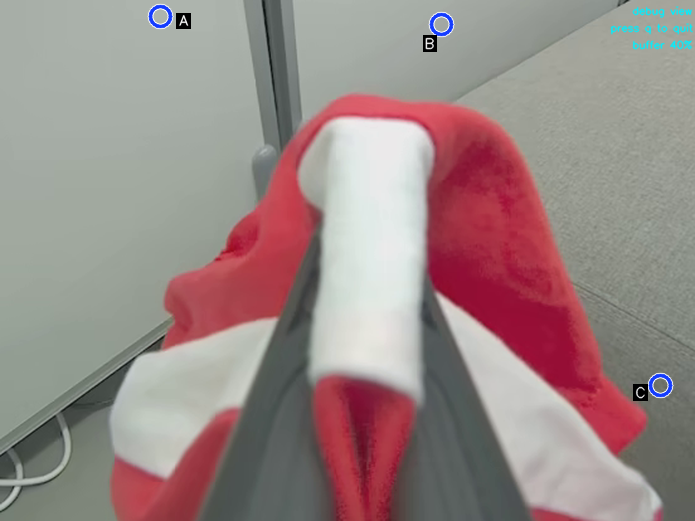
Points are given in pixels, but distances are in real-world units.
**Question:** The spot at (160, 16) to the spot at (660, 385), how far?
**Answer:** approximately 53.9 centimeters

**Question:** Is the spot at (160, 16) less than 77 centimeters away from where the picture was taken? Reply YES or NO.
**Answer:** YES

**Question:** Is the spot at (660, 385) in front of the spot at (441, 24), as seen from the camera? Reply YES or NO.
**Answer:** YES

